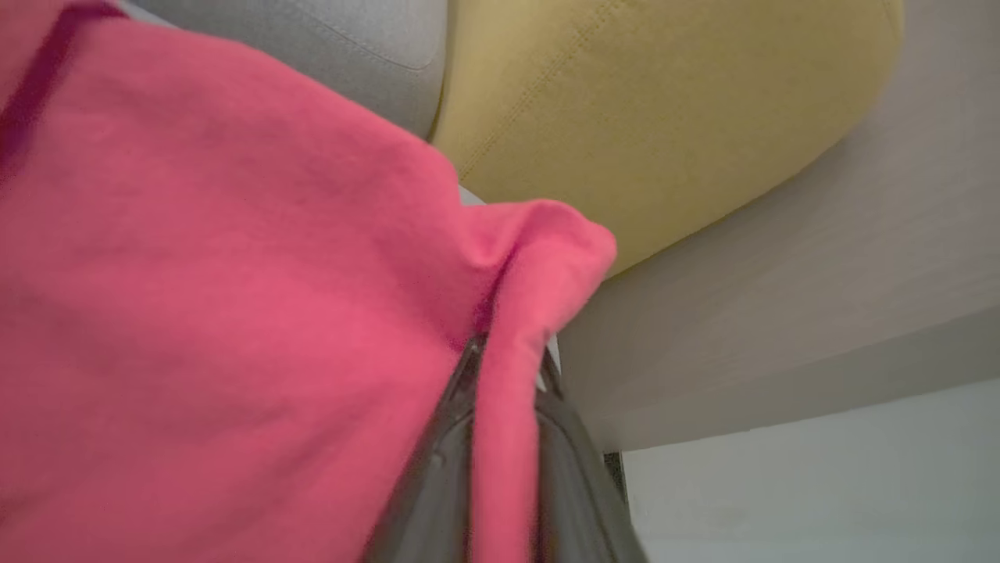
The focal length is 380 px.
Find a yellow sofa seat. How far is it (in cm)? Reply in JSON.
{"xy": [637, 108], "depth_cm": 32.5}
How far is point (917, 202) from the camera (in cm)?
31.9
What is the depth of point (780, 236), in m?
0.41
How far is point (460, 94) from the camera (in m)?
0.42
